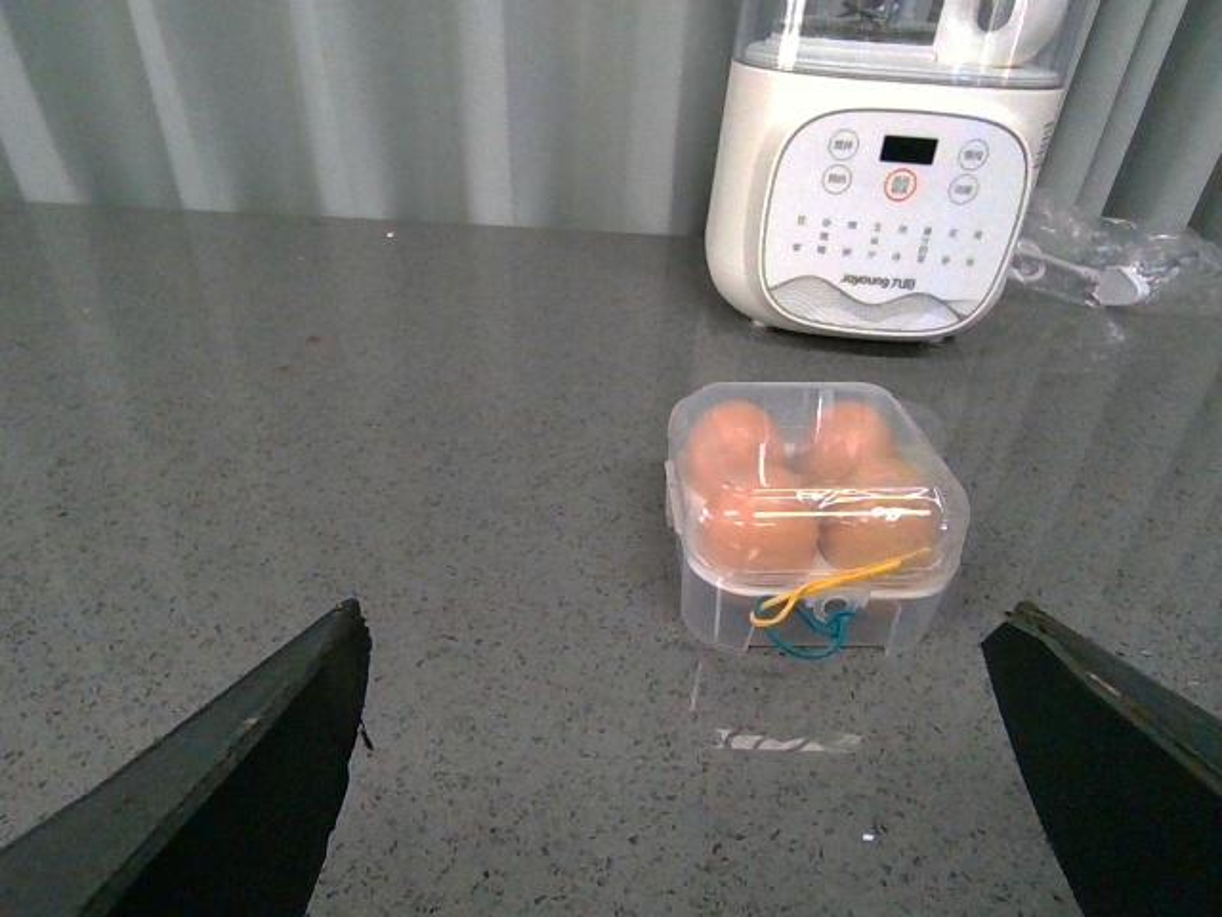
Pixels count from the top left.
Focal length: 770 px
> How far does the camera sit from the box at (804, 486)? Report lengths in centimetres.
Roughly 27.0 centimetres from the viewpoint.
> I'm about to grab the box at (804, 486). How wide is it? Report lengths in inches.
roughly 4.1 inches
